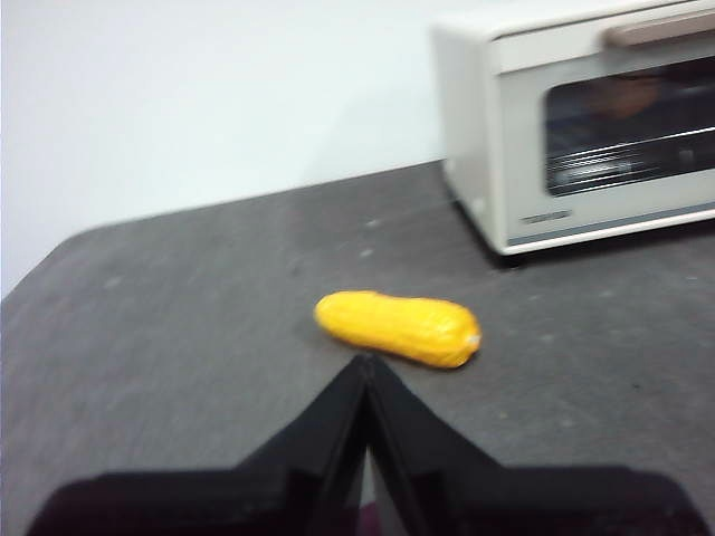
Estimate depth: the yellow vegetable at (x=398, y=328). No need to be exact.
35 centimetres
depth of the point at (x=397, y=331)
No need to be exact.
35 centimetres
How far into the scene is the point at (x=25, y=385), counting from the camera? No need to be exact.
43 centimetres
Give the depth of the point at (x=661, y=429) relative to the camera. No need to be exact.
28 centimetres
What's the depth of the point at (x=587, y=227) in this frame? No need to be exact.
42 centimetres
